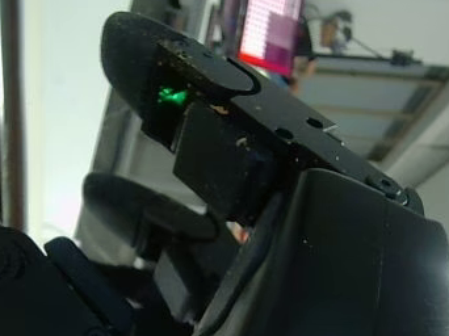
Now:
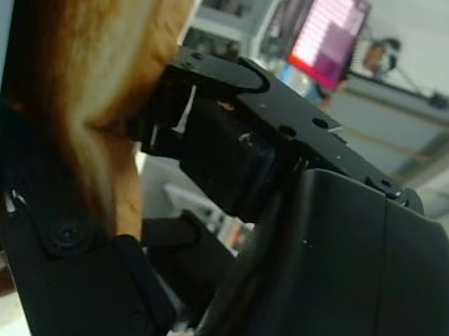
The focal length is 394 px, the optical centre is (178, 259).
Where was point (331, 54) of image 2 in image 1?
[279, 42]
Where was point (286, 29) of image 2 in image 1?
[228, 30]
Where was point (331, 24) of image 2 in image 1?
[271, 14]
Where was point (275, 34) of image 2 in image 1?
[217, 38]
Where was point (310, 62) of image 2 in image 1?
[260, 55]
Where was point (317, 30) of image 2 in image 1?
[259, 24]
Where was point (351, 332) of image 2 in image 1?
on the gripper
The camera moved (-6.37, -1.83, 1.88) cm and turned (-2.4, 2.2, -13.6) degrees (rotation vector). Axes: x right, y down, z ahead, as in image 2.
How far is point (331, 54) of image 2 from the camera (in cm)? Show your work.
Match in image 1: (279, 42)
Lens distortion: small
With the camera's turn undone = (279, 42) rotated by (2.4, -2.2, 13.6) degrees = (316, 52)
Disparity in x = 316 - 331 = -15 px
Pixels from centre = 316 - 178 = 138 px
Depth = (focal length · move right - pixels from centre · move ahead) / disparity = (394 · (-6.37) - 138 · 1.88) / (-15) = (-2509.78 - 259.44) / (-15) = -2769.22 / (-15) = 184.6 cm
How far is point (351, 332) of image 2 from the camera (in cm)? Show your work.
Match in image 1: it moves with the camera, so can't triangulate
Estimated depth ≈ 5.7 cm
